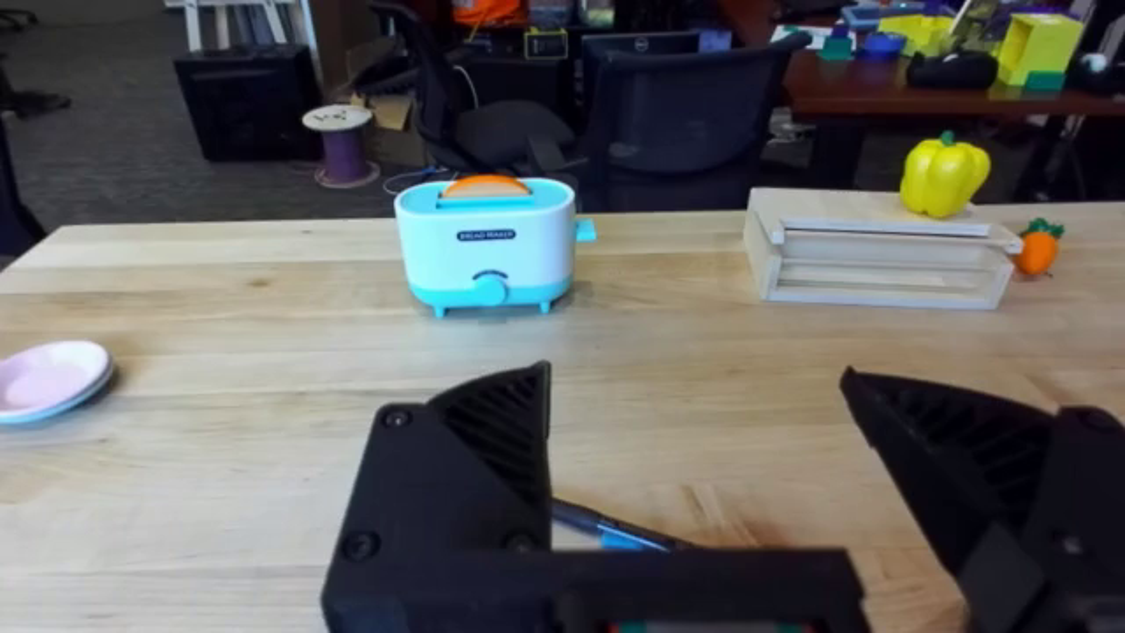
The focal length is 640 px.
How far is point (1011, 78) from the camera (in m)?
1.481
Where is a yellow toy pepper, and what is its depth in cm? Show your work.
Pixel: (946, 166)
Endpoints: (908, 158), (972, 194)
Apparent span = √((972 − 908)² + (194 − 158)²) = 73 px
True span ≈ 5.7 cm
Distance = focal length × true span ÷ apparent span = 640 × 5.7 ÷ 73 = 50.0 cm
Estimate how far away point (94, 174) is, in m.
2.667
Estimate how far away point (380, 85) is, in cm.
291.1
